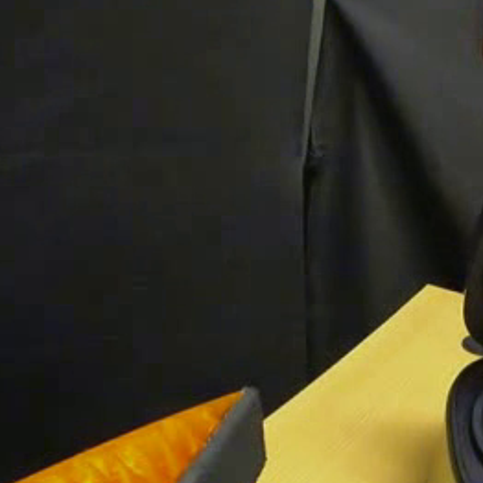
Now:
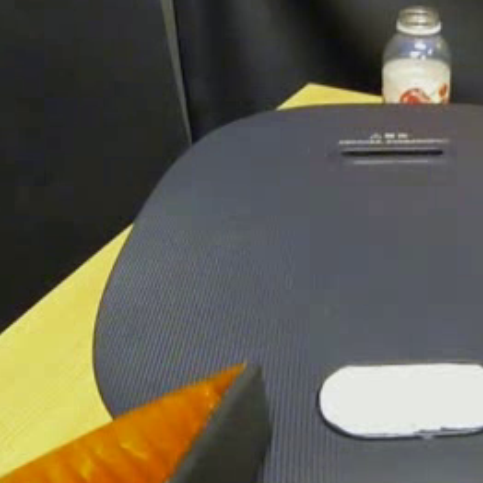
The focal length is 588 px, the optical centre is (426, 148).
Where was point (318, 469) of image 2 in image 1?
out of view
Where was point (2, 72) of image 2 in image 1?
[158, 227]
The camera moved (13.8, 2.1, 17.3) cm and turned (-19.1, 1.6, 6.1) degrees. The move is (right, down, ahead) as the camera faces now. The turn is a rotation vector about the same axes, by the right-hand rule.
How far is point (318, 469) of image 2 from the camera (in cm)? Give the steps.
Match in image 1: out of view, so can't triangulate
Depth by eye ≈ 12.9 cm
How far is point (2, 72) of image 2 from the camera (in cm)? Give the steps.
Match in image 1: (158, 227)
Lens distortion: too large to triangulate
Depth by eye ≈ 61.7 cm
